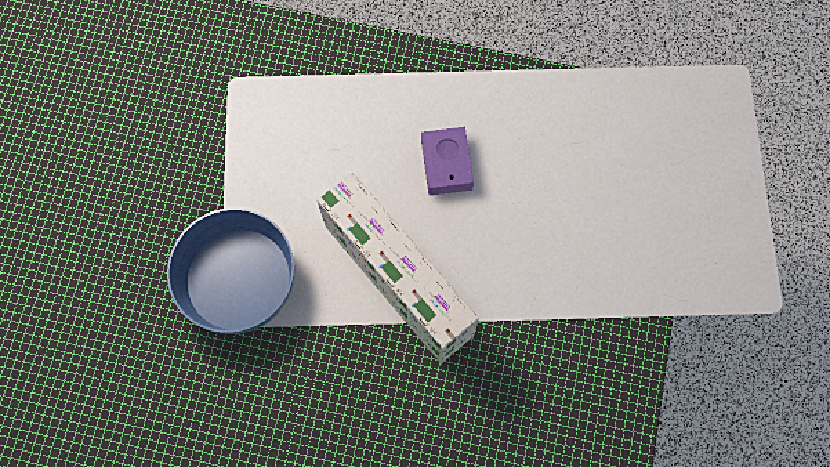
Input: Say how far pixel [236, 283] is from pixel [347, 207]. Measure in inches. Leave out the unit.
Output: 7
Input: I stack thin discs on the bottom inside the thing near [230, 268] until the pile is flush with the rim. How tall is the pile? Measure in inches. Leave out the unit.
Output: 2
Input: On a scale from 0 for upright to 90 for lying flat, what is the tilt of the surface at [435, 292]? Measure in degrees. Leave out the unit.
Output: 90
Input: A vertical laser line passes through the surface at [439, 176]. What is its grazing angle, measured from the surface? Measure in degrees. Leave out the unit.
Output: 90
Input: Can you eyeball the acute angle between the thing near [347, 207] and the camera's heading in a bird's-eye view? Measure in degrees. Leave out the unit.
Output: 39
